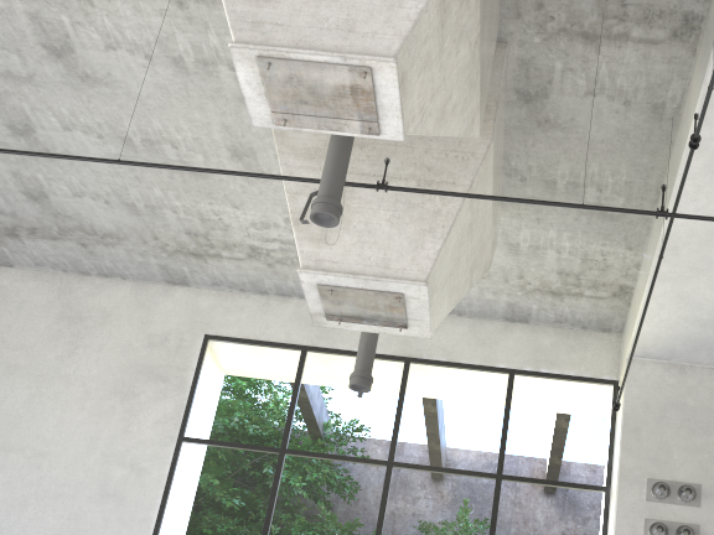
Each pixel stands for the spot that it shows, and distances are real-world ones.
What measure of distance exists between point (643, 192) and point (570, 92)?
188cm

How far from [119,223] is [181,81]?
3.53 metres

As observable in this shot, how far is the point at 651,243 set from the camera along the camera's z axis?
1255 cm

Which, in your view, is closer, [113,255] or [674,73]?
[674,73]

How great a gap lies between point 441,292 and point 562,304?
17.0 ft

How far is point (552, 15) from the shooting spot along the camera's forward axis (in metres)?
10.2

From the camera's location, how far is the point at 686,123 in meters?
10.4

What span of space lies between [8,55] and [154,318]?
4923mm

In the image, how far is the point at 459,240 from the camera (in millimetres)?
10070

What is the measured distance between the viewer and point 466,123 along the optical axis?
889 cm

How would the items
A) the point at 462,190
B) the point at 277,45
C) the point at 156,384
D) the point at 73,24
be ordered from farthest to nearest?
the point at 156,384
the point at 73,24
the point at 462,190
the point at 277,45

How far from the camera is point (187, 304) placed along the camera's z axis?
53.2 ft

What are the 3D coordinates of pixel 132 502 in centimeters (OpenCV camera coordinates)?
(-300, 316, 1475)

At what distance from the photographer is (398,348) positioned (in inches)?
610

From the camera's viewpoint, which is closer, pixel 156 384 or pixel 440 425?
pixel 156 384

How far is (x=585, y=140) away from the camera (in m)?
11.7

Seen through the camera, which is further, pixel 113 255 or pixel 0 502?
pixel 113 255

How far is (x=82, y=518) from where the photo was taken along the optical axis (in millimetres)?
14705

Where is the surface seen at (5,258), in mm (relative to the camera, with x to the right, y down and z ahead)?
(-5106, -104, 16607)

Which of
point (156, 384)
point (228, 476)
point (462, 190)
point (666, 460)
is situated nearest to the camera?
point (462, 190)

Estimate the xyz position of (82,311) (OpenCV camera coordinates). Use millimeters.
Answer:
(-3965, 664, 16324)

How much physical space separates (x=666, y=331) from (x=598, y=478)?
2225 centimetres

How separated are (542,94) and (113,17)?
4371mm
